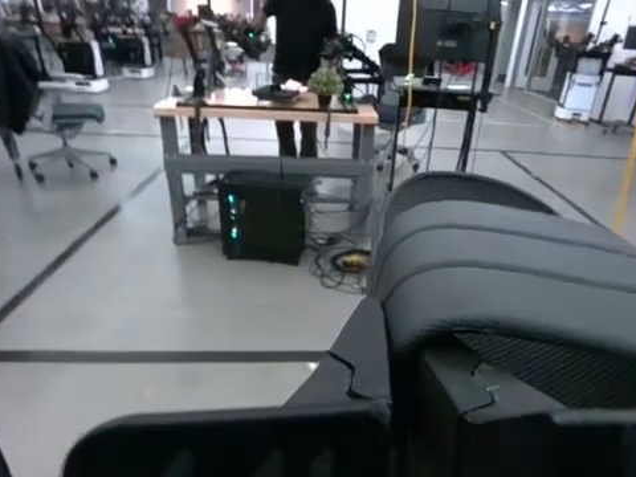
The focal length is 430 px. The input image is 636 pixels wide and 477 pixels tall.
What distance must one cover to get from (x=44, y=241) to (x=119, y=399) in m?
1.520

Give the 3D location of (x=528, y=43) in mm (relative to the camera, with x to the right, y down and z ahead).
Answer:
(2643, -2463, 5173)

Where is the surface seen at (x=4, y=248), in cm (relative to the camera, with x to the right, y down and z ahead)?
(-180.2, 5.8, 261.5)

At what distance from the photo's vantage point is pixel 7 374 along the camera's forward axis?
171.9cm

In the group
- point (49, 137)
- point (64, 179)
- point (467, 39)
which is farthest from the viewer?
point (49, 137)

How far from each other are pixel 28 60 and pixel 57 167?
2.926ft

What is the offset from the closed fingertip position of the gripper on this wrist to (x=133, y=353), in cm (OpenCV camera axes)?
(-78.8, 46.0, 174.3)

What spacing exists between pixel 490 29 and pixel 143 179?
2.861m

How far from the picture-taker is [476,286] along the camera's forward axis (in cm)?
9.1

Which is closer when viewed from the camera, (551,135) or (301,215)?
(301,215)

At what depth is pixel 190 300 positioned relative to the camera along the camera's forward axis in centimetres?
221.9

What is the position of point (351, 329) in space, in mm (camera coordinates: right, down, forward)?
(7, 18, 87)

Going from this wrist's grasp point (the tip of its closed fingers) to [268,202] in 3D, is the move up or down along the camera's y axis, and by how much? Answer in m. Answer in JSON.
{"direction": "up", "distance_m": 0.221}

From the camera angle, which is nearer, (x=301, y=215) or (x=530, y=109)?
(x=301, y=215)

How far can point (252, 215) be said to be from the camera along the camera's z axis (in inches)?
96.91

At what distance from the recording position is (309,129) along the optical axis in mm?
2769

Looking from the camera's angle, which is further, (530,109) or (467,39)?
(530,109)

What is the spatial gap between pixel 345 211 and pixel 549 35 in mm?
4145

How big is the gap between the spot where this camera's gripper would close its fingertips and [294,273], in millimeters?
2378

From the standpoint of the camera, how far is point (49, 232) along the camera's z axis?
2.805 meters

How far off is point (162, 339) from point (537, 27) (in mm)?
5527

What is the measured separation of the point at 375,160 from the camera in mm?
2647

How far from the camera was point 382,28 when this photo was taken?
4.124 meters

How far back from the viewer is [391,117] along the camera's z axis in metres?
2.639

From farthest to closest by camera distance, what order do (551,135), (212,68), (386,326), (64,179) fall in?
(551,135), (64,179), (212,68), (386,326)

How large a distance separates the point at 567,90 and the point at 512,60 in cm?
82.8

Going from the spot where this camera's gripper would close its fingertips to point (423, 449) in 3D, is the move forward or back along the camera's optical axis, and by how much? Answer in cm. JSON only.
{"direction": "back", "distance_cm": 3.0}
